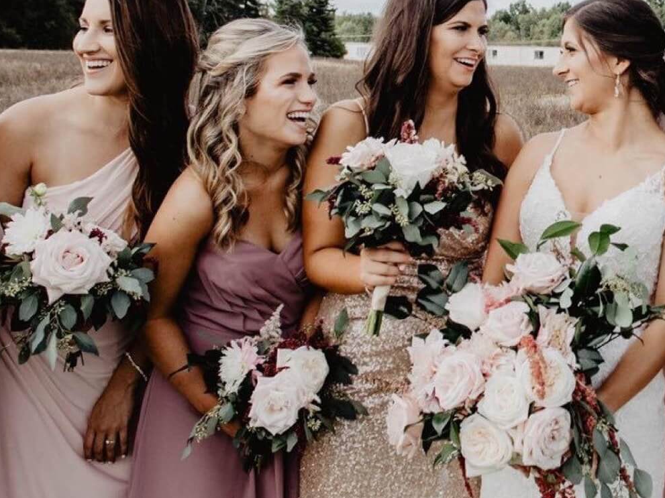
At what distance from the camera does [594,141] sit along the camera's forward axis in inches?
145

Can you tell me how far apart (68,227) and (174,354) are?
0.64m

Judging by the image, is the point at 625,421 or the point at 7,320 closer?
the point at 625,421

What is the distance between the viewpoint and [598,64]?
3565 millimetres

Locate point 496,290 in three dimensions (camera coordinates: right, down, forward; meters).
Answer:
(0.46, 0.12, 2.90)

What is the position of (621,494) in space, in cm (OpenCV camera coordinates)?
(102, 89, 361)

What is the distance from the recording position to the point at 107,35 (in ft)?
14.6

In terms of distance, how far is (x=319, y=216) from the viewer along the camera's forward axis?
13.1 feet

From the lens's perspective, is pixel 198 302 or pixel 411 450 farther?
pixel 198 302

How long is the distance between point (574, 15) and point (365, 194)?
1.05m

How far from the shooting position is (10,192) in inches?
175

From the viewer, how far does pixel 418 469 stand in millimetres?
4020

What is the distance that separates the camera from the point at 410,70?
4311 millimetres

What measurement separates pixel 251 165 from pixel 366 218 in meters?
0.98

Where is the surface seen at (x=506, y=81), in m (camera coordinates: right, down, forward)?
(3.89, -3.79, 23.14)

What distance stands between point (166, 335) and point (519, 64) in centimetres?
3019

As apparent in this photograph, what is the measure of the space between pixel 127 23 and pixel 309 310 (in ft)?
4.50

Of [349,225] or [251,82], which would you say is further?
[251,82]

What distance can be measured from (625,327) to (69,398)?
244cm

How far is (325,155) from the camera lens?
4.17 metres

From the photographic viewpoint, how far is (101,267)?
146 inches
